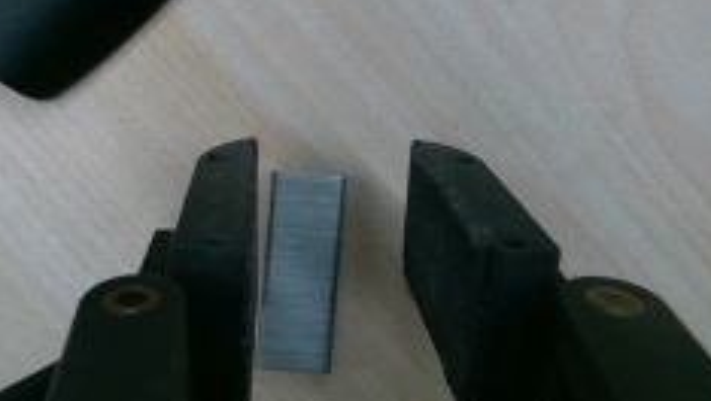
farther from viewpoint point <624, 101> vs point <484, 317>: point <624, 101>
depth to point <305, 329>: 96 mm
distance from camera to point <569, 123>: 126 mm
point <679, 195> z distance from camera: 129 mm
